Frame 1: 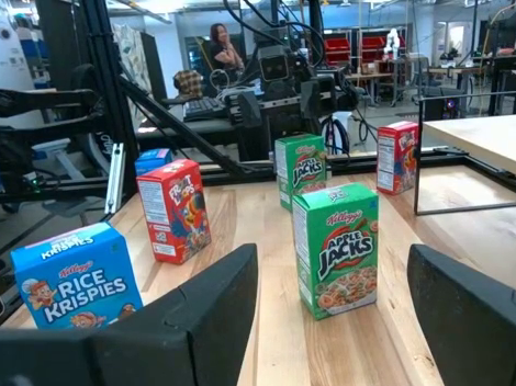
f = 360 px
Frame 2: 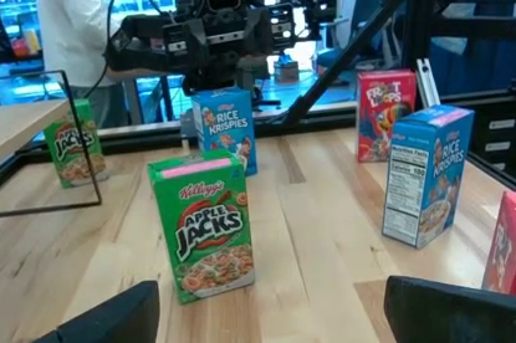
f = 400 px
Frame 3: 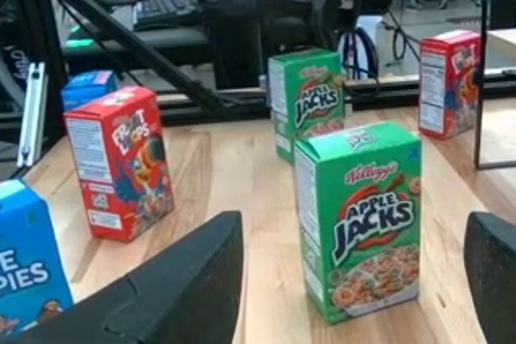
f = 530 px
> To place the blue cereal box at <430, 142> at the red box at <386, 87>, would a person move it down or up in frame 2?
up
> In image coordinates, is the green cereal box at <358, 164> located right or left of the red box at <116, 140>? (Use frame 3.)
right
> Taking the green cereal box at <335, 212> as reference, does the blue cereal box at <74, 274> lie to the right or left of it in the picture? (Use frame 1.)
left
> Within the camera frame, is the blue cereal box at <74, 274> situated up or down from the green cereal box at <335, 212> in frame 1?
down
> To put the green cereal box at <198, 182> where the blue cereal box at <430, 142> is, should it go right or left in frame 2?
right
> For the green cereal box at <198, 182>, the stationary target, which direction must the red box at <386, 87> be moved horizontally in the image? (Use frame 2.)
left
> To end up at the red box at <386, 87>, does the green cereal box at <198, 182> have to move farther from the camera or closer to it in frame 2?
farther
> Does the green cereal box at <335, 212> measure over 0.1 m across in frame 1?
no
